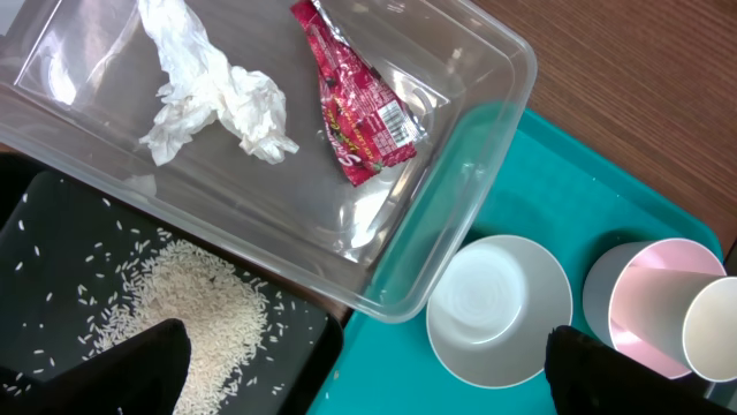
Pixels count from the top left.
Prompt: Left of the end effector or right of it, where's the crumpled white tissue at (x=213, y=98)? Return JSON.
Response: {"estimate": "left"}

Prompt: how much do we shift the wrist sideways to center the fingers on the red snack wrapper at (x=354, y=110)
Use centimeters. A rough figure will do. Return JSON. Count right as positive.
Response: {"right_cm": -1}

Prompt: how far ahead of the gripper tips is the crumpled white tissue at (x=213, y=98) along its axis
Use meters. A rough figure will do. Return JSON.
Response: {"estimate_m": 0.18}

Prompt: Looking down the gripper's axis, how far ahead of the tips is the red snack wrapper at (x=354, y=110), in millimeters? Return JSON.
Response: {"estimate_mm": 213}

